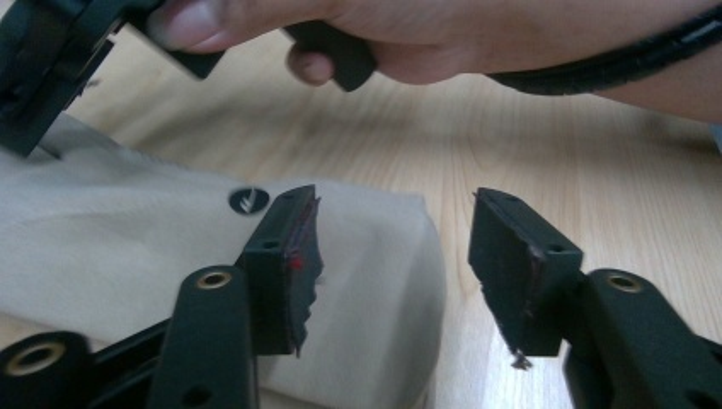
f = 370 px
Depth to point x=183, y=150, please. 8.0 in.
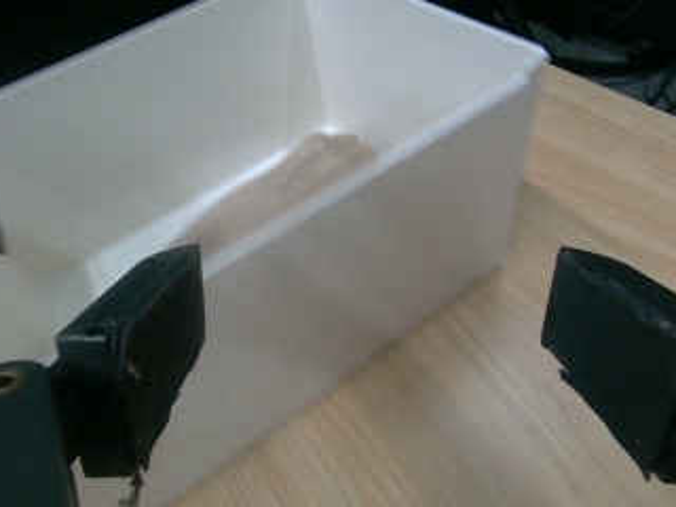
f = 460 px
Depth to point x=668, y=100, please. 49.1 in.
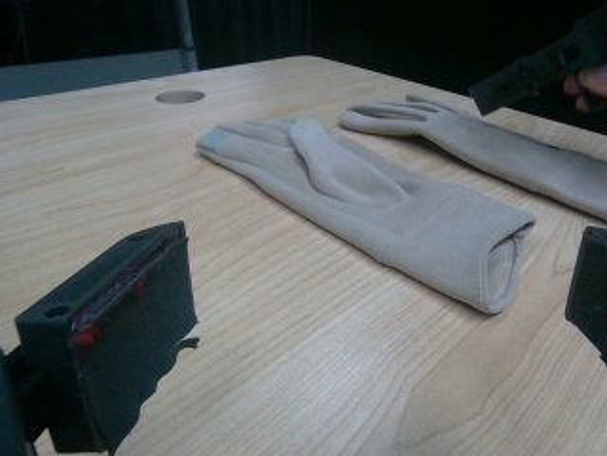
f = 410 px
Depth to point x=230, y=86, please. 18.9 in.
